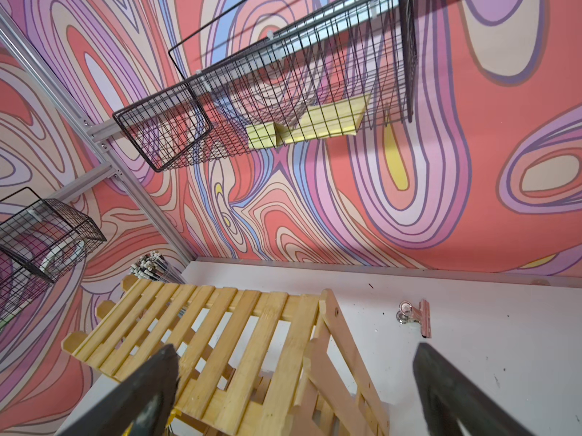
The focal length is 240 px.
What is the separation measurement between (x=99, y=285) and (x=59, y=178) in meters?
0.28

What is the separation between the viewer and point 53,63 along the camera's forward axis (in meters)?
0.60

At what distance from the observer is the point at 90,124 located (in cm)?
67.4

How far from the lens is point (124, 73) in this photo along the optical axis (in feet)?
1.78

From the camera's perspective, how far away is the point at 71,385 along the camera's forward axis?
2.127 ft

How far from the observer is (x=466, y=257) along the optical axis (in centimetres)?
47.4

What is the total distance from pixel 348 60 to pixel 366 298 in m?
0.41

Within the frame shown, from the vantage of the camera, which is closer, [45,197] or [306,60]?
[306,60]

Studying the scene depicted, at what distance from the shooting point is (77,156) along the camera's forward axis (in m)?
0.67

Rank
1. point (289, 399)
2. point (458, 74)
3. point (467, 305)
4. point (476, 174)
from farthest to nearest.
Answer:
point (467, 305) → point (476, 174) → point (458, 74) → point (289, 399)

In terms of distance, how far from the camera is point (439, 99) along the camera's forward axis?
343mm

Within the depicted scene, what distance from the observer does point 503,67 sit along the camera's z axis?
0.29 metres

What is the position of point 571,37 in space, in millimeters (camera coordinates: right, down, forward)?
(308, -184, 258)

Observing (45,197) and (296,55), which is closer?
(296,55)

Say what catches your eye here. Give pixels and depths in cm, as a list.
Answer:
- binder clip [415, 315]: 43.2 cm

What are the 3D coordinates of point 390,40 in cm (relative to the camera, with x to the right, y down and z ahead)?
(13.4, -22.2, 32.3)

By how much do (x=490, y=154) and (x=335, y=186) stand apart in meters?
0.26

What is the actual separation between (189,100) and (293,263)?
452 mm
